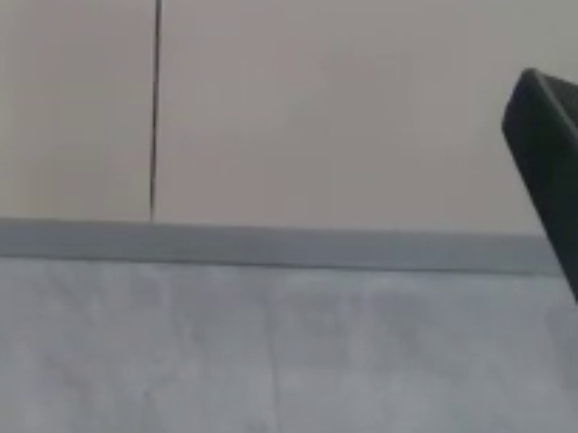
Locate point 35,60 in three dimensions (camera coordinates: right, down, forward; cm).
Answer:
(-20.6, -12.6, 71.3)

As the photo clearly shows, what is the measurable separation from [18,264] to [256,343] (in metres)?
0.262

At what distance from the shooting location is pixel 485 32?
737 millimetres

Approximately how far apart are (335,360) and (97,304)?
0.242m

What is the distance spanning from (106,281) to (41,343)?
0.333 feet

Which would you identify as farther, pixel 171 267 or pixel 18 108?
pixel 171 267

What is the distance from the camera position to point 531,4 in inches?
28.39

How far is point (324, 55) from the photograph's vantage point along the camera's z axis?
73.9 cm

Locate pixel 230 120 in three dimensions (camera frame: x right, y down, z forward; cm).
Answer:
(-5.2, -8.2, 77.9)

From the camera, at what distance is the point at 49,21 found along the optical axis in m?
0.686

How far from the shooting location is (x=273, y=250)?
97.9 centimetres

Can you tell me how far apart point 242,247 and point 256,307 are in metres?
0.064

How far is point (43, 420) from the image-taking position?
32.54 inches

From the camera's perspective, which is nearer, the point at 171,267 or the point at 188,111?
the point at 188,111

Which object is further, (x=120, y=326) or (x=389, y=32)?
(x=120, y=326)

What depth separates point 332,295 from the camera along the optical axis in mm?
976

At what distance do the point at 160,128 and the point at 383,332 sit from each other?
325mm

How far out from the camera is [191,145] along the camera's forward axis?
2.615ft

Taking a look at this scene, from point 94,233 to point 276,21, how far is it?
0.339 m

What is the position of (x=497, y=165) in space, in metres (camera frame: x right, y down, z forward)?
(0.175, -0.046, 0.848)

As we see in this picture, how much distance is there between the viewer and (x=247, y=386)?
2.903 ft
